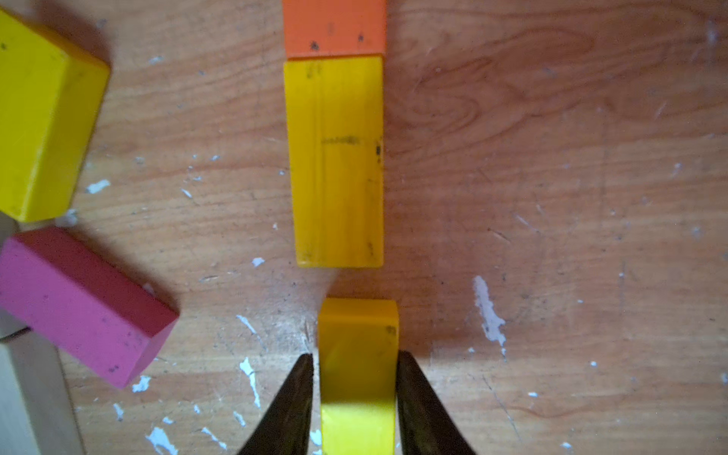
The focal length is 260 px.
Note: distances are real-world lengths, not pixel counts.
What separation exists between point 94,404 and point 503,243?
19.7 centimetres

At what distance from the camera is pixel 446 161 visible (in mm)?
90

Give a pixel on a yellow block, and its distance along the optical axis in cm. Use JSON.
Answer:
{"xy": [356, 327], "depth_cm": 8.5}

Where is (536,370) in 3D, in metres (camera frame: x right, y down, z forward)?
(0.073, 0.056, 0.102)

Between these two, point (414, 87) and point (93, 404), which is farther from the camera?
point (93, 404)

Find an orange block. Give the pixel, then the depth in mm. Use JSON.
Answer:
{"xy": [334, 27], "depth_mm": 72}

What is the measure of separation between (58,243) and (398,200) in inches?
5.22

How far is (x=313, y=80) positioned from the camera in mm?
75

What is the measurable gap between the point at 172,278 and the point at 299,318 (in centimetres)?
5.6

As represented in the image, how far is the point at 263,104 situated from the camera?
9.1 centimetres

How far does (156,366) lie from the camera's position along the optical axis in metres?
0.12

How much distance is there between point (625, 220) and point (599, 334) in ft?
0.14

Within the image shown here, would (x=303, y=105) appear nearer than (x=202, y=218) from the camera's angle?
Yes

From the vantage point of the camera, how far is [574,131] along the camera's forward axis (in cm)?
8.5

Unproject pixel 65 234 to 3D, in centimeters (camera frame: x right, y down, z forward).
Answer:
(-11.8, 0.5, 10.3)

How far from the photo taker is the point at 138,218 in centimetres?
10.3

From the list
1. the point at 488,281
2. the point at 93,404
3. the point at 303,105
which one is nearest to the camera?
the point at 303,105

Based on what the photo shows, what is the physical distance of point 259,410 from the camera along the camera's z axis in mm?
116

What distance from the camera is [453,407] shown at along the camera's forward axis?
0.11 meters
